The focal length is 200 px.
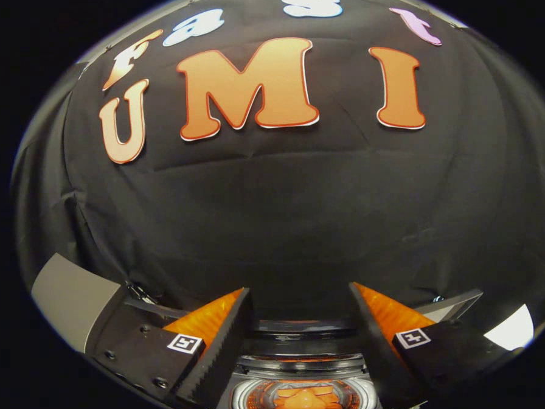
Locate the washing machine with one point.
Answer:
(302, 360)

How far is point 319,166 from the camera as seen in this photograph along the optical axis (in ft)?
1.678

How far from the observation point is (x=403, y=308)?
0.282ft

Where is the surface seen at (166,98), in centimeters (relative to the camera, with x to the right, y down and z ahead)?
(-35.4, -38.3, 46.2)

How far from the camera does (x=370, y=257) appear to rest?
2.013 ft

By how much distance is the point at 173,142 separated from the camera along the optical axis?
1.719 ft

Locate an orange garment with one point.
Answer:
[305,405]

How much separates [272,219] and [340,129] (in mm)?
354

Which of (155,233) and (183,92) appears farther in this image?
(155,233)

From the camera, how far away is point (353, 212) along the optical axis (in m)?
0.554

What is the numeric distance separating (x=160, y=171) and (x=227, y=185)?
254 millimetres

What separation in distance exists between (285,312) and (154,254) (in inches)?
26.35

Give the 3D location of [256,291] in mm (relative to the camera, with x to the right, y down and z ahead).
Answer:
(-76, 409, 732)

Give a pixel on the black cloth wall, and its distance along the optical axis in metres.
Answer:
(298, 213), 0.574 metres

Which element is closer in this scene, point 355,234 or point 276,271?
point 355,234

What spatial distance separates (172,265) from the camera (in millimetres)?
741

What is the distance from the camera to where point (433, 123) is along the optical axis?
0.398 meters

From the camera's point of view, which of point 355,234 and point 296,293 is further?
point 296,293

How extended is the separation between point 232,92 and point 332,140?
0.317 meters

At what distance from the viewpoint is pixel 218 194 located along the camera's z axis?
57.8cm
